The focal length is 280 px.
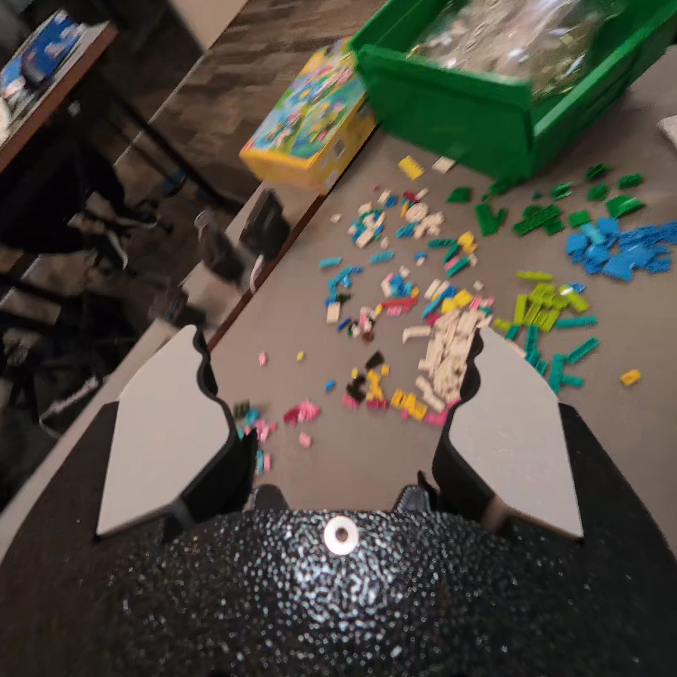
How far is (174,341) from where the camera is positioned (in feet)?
0.345

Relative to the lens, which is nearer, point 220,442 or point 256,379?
point 220,442

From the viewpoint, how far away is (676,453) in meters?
0.226

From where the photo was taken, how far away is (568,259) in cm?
30.8

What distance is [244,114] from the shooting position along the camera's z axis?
2.217m

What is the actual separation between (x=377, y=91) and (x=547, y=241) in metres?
0.322

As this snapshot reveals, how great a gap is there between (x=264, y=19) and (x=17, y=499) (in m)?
4.014

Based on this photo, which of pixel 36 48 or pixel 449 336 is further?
pixel 36 48

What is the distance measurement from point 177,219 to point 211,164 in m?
0.503

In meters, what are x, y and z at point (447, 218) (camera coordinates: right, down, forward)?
(0.147, -0.161, 0.383)

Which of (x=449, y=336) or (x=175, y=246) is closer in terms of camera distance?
(x=449, y=336)

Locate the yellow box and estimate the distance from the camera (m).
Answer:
[311, 121], 0.474 m

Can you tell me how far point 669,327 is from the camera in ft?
0.837

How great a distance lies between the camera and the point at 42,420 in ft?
5.288

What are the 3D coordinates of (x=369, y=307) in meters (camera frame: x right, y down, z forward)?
(0.041, -0.041, 0.380)

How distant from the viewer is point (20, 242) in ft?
4.756

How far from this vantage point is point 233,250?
0.522 m

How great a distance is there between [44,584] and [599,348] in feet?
1.219
